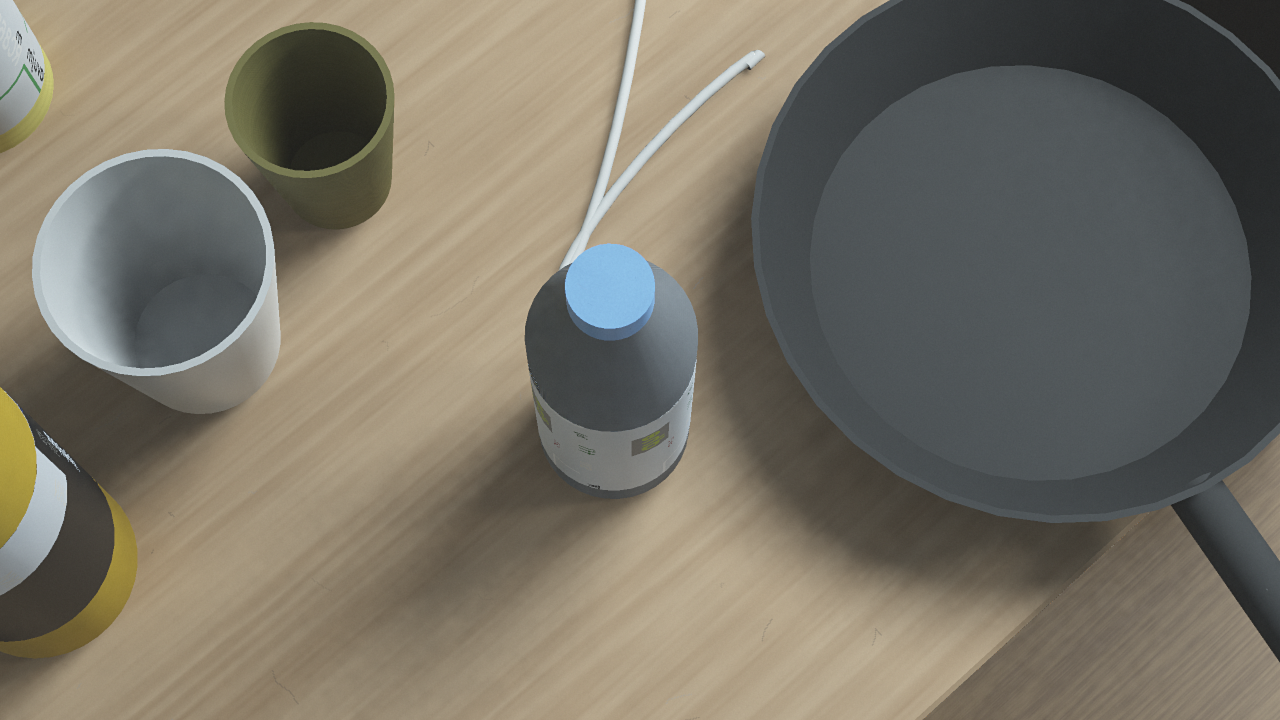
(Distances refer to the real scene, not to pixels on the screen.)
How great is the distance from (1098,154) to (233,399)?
38.0 centimetres

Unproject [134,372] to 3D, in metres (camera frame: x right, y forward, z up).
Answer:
(-0.185, 0.763, -0.005)

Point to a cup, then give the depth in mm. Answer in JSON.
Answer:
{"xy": [316, 120], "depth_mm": 883}

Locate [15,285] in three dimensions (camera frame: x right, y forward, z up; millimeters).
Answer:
(-263, 877, 31)

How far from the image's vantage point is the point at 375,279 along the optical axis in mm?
878

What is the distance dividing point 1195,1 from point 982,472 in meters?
0.515

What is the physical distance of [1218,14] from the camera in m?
1.239

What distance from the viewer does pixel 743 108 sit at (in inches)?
35.53

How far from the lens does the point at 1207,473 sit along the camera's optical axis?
2.661 feet

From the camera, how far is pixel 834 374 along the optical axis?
0.851m

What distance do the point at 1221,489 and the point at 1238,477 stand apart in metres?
0.780

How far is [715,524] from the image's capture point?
0.848 metres

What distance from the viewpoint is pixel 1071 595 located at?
1.528 m

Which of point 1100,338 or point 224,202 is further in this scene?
point 1100,338

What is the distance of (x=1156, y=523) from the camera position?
60.81 inches

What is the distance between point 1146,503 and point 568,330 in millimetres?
248
